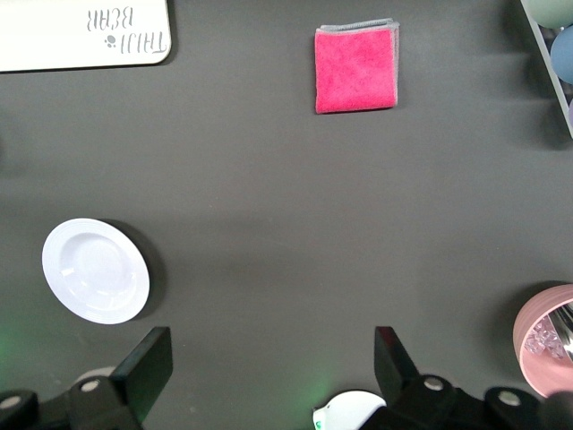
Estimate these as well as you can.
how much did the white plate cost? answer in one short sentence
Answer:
i can't tell its price from the photo.
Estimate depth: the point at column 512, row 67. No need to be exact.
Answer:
About 0.49m.
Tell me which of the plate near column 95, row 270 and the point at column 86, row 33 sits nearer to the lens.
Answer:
The point at column 86, row 33.
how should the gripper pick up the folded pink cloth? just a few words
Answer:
pinch it gently by an edge
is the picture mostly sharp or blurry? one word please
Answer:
sharp
